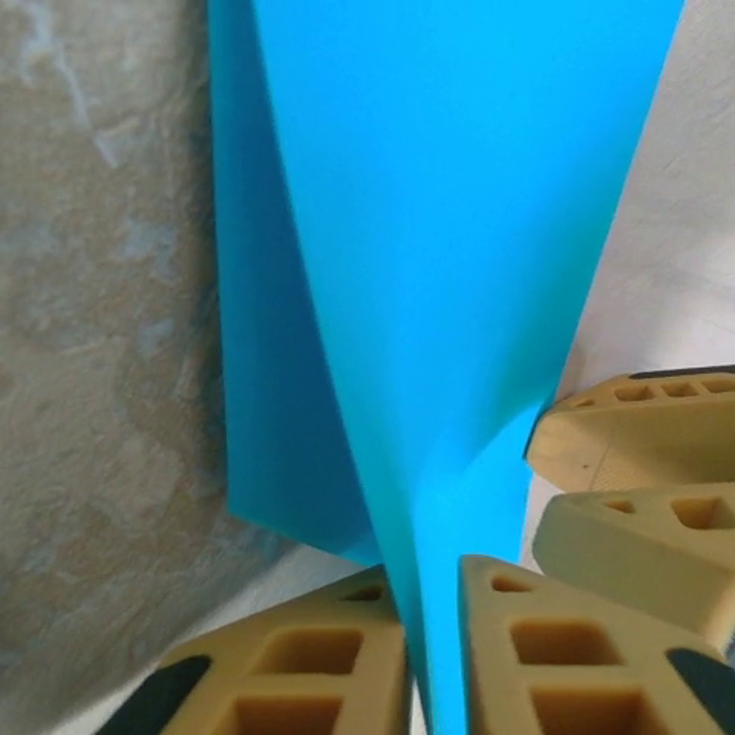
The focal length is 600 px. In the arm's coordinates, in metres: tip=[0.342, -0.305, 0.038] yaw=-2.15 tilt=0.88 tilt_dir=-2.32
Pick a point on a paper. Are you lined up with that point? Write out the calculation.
Paper: pixel (449, 230)
Spot straight below the gripper: (366, 533)
Error right in the picture ≈ 0.023 m
Error up in the picture ≈ 0.046 m
Picture right, in the arm's axes = (cos(yaw), sin(yaw)) = (cos(-2.15), sin(-2.15)) = (-0.547, -0.837)
Picture up, in the arm's axes = (-sin(yaw), cos(yaw)) = (0.837, -0.547)
Move = error right · picture right + error up · picture up = 0.023 · (-0.547, -0.837) + 0.046 · (0.837, -0.547) = (0.026, -0.044) m
New position = tip + move = (0.342, -0.305) + (0.026, -0.044) = (0.368, -0.349) m
Length of the move = √(0.026² + (-0.044)²) = 0.051 m
Lined up (within 0.02 m)? 0.051 ≥ 0.02, so no
